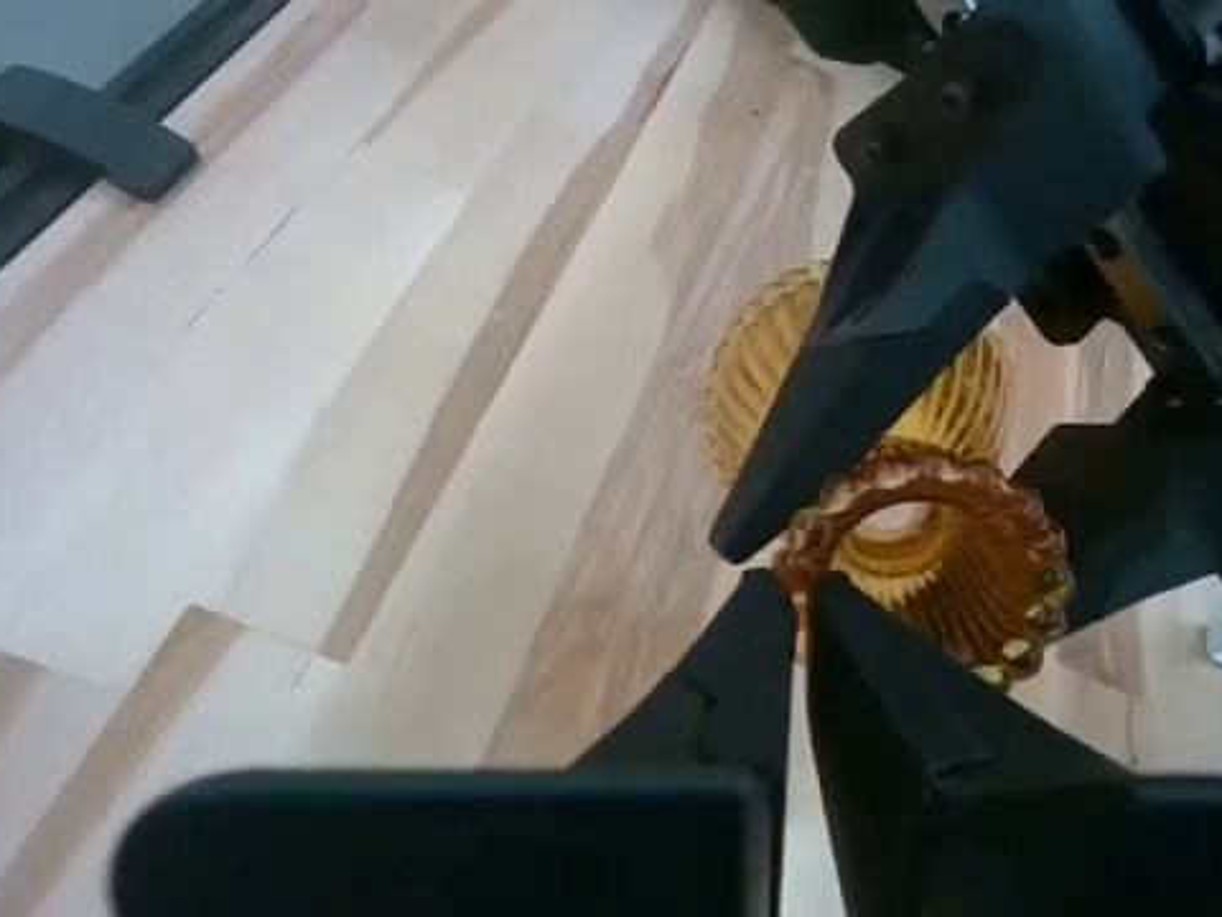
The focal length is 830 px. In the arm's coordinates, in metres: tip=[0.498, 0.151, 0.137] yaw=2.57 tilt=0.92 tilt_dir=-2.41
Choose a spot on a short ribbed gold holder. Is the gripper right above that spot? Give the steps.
Short ribbed gold holder: at (889, 556)
Going straight down, the gripper lands at: (587, 778)
Gap right in the image ≈ 0.013 m
Gap up in the image ≈ 0.007 m
Image right, in the arm's axes = (cos(yaw), sin(yaw)) = (cos(2.57), sin(2.57)) = (-0.841, 0.541)
Image up, in the arm's axes = (-sin(yaw), cos(yaw)) = (-0.541, -0.841)
Move = gap right × image right + gap up × image up = 0.013 × (-0.841, 0.541) + 0.007 × (-0.541, -0.841) = (-0.015, 0.001) m
Goal = tip + move = (0.498, 0.151) + (-0.015, 0.001) = (0.483, 0.152) m
Distance to move = √((-0.015)² + 0.001²) = 0.015 m
Lined up (within 0.02 m)? 0.015 < 0.02, so yes
